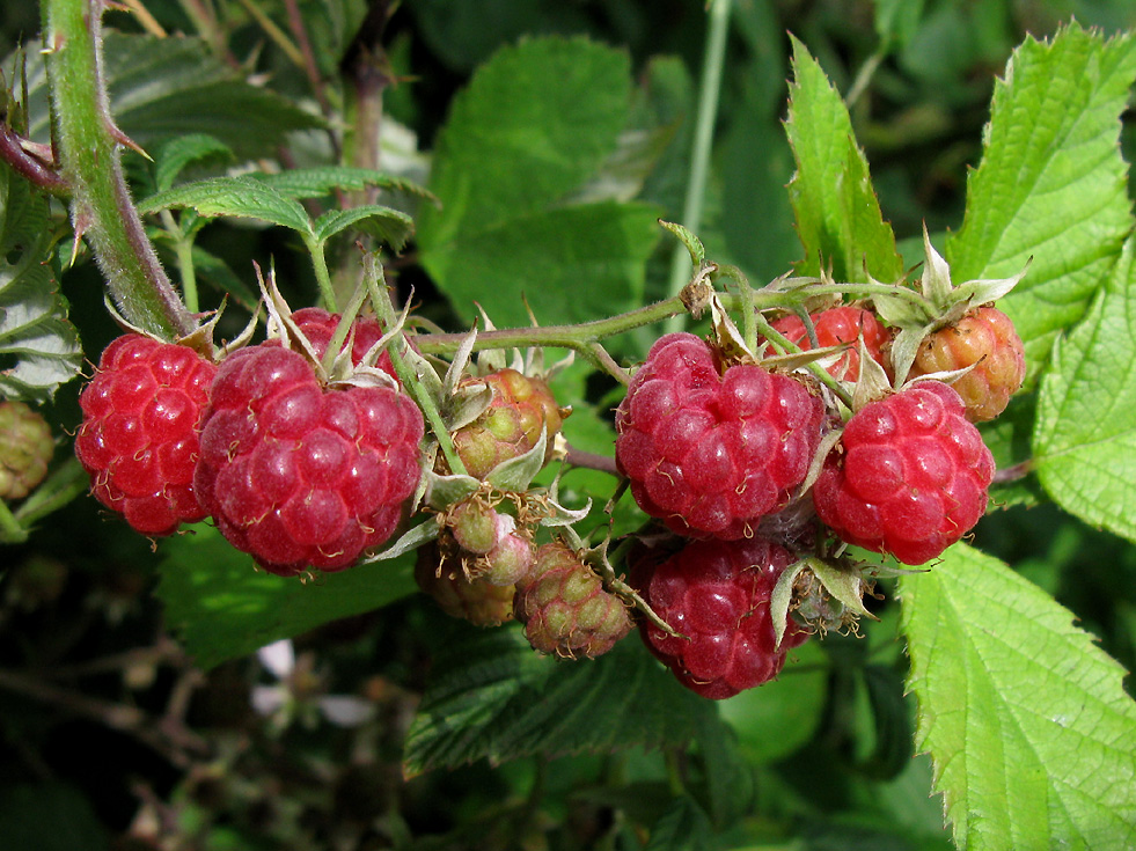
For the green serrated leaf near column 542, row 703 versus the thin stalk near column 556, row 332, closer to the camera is the thin stalk.
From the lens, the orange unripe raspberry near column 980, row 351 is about 117 mm away.
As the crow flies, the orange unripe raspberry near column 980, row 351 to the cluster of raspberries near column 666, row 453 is 30 mm.
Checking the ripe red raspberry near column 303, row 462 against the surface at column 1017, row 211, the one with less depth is the ripe red raspberry near column 303, row 462.
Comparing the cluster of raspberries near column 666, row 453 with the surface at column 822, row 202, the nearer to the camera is the cluster of raspberries near column 666, row 453.
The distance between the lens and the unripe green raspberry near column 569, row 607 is 115 mm.
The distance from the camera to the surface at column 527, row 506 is 114 mm.
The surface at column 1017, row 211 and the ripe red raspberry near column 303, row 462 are 75 mm apart.
